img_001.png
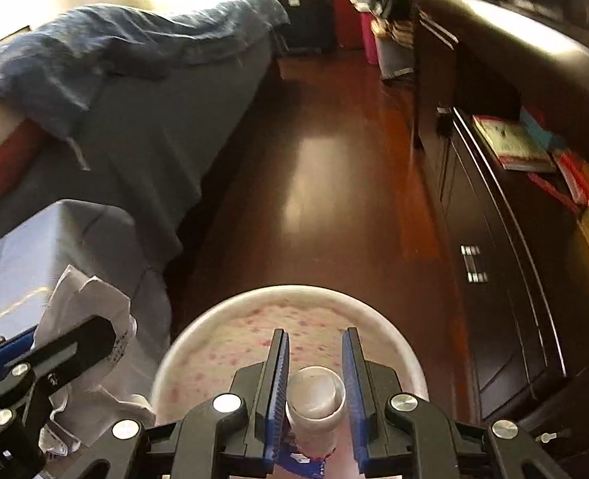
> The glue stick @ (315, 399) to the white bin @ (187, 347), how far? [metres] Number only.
0.205
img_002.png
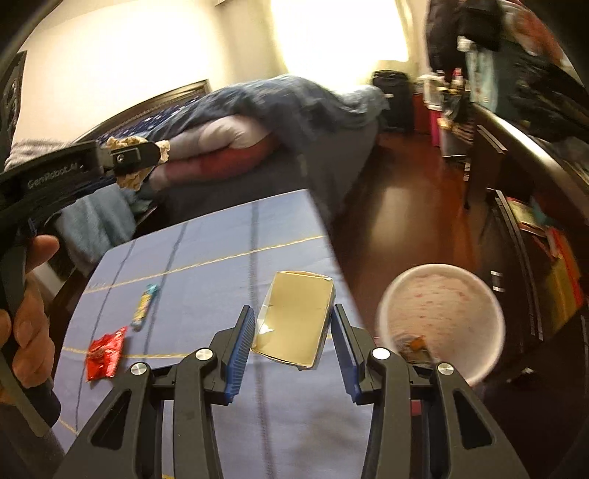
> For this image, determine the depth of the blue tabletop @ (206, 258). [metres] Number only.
0.356
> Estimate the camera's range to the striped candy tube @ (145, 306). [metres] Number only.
0.290
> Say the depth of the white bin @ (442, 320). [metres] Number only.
0.401
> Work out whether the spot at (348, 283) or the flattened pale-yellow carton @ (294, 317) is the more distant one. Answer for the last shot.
spot at (348, 283)
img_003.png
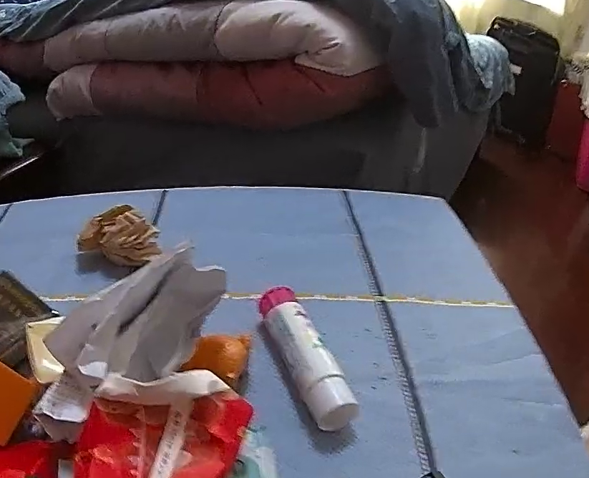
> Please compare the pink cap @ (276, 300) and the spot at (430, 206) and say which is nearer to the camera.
pink cap @ (276, 300)
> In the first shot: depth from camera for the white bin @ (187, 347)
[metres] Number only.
0.275
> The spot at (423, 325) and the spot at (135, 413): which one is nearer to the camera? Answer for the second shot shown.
spot at (135, 413)
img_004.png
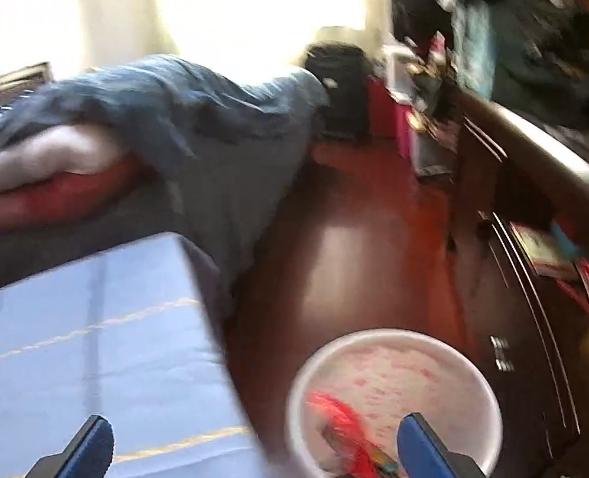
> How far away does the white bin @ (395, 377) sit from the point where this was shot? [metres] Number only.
0.425
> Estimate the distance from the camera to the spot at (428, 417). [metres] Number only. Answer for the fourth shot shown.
0.418
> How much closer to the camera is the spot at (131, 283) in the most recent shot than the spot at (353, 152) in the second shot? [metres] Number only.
0.647
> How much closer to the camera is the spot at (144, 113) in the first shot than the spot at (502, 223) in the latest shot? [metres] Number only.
0.134
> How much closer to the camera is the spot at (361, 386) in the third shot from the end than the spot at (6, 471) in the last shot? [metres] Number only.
0.104
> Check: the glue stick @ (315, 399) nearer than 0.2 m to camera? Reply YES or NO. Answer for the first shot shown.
YES.
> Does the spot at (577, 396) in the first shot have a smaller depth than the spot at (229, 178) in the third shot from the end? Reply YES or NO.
YES.
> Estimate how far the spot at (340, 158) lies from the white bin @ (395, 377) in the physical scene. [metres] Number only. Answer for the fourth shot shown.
2.007
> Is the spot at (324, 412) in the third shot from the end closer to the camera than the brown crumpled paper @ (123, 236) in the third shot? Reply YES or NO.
YES.
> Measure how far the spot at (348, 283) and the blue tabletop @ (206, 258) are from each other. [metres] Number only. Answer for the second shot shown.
0.654
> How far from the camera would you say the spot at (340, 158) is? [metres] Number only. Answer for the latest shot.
2.300
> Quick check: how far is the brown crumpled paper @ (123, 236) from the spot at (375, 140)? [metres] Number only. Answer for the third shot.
0.337
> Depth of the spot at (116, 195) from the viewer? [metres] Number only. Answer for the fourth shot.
0.543
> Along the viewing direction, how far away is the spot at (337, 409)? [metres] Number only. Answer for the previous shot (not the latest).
0.187
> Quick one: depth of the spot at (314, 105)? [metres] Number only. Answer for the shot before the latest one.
0.479
